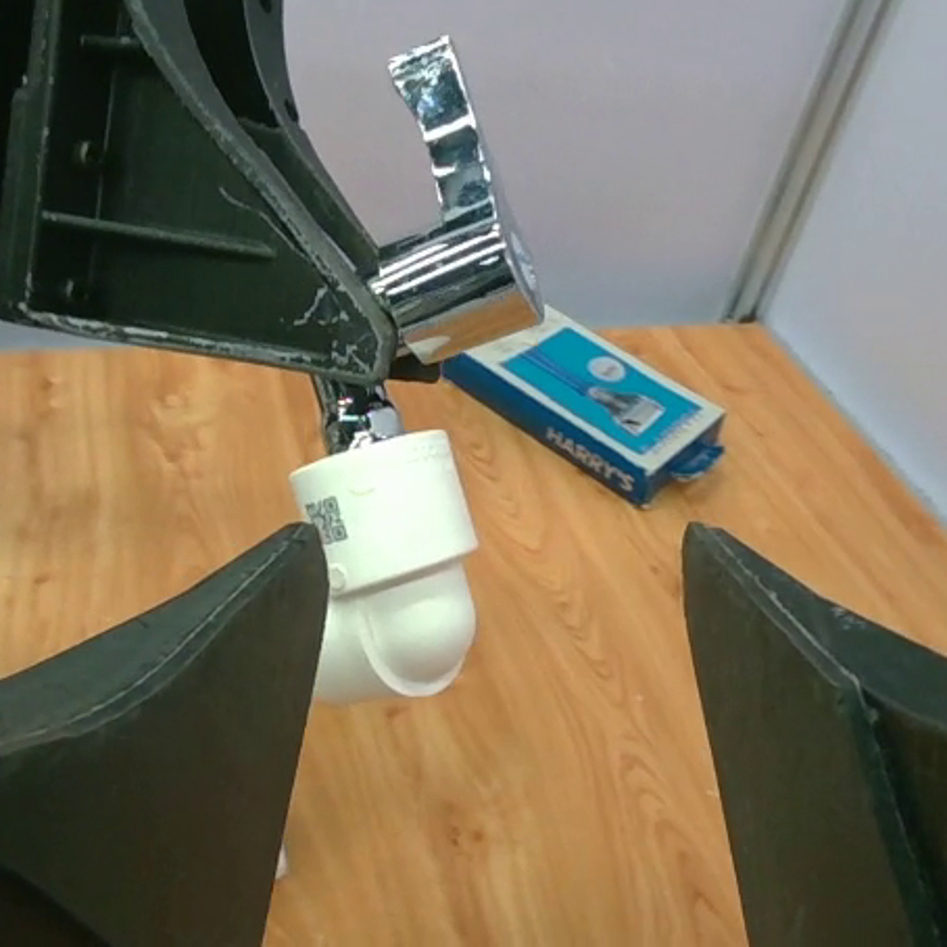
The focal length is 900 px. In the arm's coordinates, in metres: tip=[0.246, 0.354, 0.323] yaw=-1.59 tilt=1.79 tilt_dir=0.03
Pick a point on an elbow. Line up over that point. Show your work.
Elbow: at (389, 572)
Where the gripper would land: below the picture
Gap right in the picture ≈ -0.013 m
Gap up in the picture ≈ 0.025 m
Picture right, in the arm's axes = (cos(yaw), sin(yaw)) = (cos(-1.59), sin(-1.59)) = (-0.019, -1.000)
Picture up, in the arm's axes = (-sin(yaw), cos(yaw)) = (1.000, -0.019)
Move = gap right × picture right + gap up × picture up = -0.013 × (-0.019, -1.000) + 0.025 × (1.000, -0.019) = (0.025, 0.013) m
Goal = tip + move = (0.246, 0.354) + (0.025, 0.013) = (0.271, 0.367) m
Distance to move = √(0.025² + 0.013²) = 0.028 m
Already lined up (within 0.02 m)? 0.028 ≥ 0.02, so no
